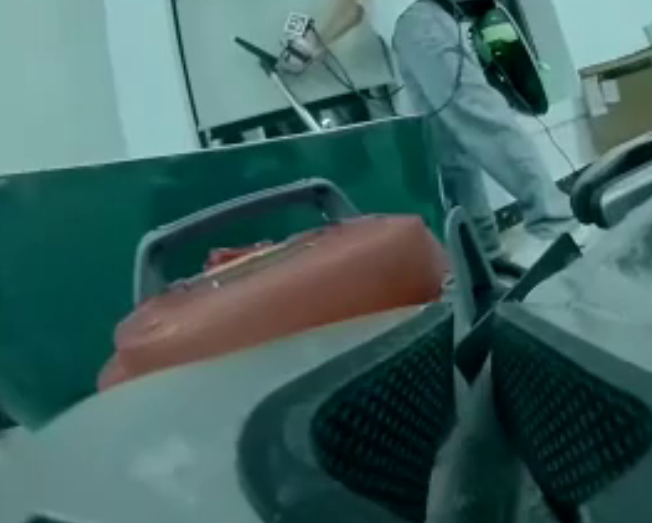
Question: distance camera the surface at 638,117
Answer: roughly 1.05 metres

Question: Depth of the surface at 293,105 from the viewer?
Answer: roughly 1.26 metres

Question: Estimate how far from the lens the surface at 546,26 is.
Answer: roughly 1.34 metres

